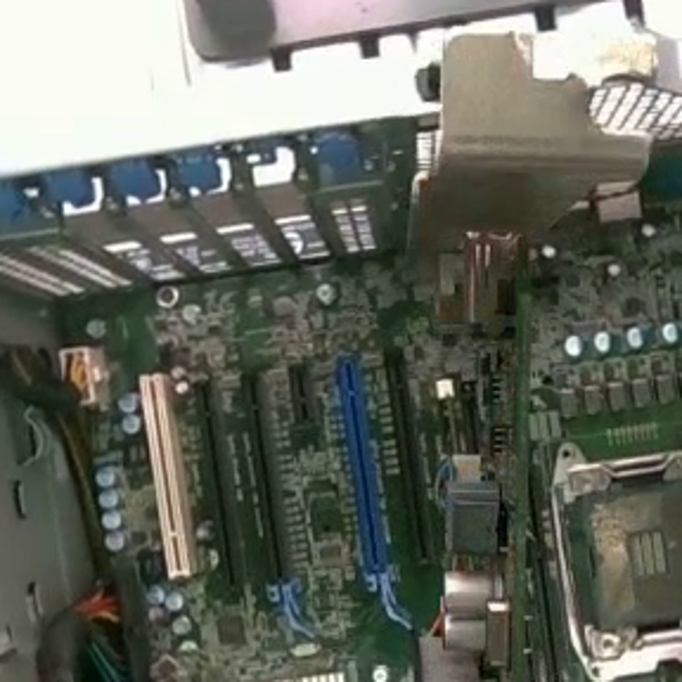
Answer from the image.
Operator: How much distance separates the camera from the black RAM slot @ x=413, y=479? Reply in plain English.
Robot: As far as I can tell, the black RAM slot @ x=413, y=479 is 0.397 metres from the camera.
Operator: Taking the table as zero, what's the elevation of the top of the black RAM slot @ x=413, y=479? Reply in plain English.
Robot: Measured up from the table, the highest point of the black RAM slot @ x=413, y=479 is at 0.021 metres.
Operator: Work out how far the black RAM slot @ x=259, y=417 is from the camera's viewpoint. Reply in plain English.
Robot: The z-distance from the camera to the black RAM slot @ x=259, y=417 is 0.399 metres.
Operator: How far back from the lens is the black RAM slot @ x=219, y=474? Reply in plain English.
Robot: The camera is separated from the black RAM slot @ x=219, y=474 by 0.398 metres.
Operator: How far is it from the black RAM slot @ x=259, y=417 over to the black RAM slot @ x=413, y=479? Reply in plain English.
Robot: The 3D distance between the black RAM slot @ x=259, y=417 and the black RAM slot @ x=413, y=479 comes to 0.071 metres.
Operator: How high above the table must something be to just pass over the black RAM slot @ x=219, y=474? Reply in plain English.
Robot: The top of the black RAM slot @ x=219, y=474 is 0.018 metres above the table.
